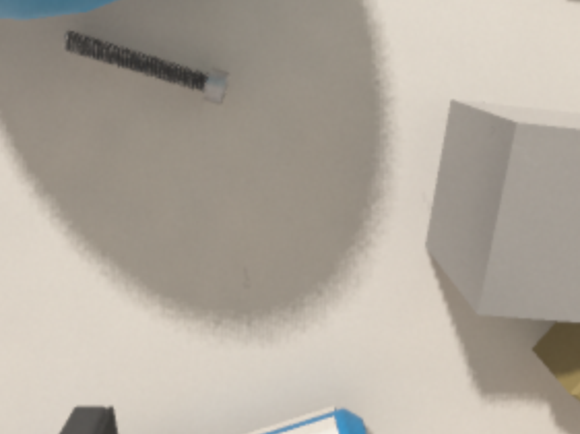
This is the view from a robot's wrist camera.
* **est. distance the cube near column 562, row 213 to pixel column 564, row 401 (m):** 0.07
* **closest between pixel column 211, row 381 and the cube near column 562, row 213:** cube near column 562, row 213
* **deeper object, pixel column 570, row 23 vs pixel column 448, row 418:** pixel column 448, row 418
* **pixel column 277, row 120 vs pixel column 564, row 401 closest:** pixel column 277, row 120
